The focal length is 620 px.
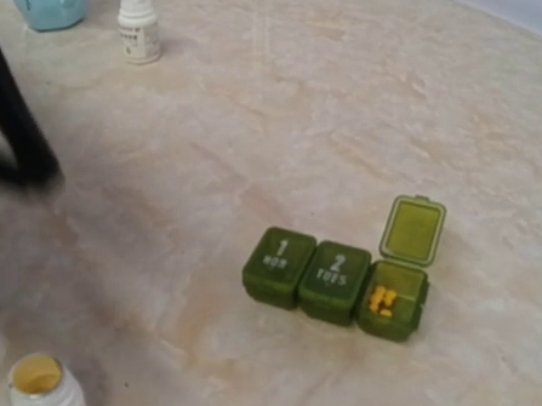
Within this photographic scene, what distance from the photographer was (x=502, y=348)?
0.969ft

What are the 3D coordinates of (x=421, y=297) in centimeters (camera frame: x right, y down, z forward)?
(7.3, 4.6, 29.4)

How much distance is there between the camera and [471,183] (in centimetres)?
40.2

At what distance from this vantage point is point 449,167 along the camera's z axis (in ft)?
1.37

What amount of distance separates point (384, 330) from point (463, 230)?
0.11 meters

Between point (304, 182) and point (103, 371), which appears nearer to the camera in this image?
point (103, 371)

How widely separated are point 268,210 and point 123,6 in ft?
0.82

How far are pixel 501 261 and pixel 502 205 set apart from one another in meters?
0.05

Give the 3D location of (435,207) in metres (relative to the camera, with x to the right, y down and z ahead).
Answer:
(0.089, 0.002, 0.329)

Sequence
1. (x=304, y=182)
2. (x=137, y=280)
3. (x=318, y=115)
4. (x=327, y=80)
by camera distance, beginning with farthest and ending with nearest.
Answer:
(x=327, y=80) → (x=318, y=115) → (x=304, y=182) → (x=137, y=280)

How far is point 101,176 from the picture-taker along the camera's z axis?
15.78 inches

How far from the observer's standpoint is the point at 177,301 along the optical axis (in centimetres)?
31.7

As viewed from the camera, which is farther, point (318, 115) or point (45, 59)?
point (45, 59)

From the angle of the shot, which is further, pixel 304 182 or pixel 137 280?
pixel 304 182

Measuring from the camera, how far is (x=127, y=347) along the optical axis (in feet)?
0.96

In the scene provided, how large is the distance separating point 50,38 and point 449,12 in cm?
41.6

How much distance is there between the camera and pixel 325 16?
0.62 metres

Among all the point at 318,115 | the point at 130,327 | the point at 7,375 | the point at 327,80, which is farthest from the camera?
the point at 327,80

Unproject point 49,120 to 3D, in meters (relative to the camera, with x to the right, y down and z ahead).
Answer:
(-0.169, -0.064, 0.455)

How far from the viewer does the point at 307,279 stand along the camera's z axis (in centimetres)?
29.7

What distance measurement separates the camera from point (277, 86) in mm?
500

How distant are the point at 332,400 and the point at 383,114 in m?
0.26

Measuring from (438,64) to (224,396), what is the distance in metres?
0.38
